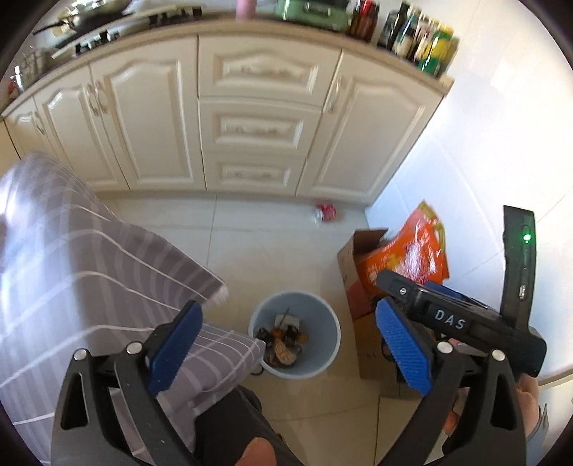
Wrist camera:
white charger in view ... False.
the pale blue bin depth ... 61.1 centimeters.
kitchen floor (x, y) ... (x=271, y=229)
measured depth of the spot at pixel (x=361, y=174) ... 90.3 centimeters.
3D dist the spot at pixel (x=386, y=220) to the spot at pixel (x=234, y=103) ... 81.2 centimeters.
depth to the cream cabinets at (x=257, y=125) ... 67.2 centimeters.
